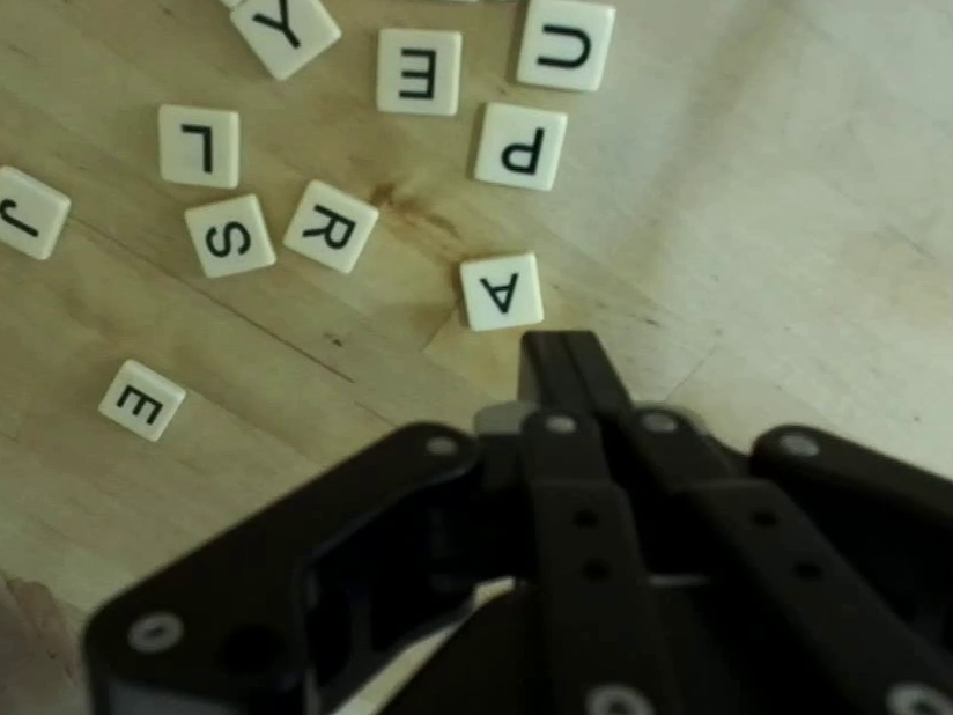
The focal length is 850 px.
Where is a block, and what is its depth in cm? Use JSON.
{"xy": [567, 24], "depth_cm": 18.6}
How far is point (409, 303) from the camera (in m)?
0.220
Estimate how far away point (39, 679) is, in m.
0.080
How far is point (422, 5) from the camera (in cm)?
19.0
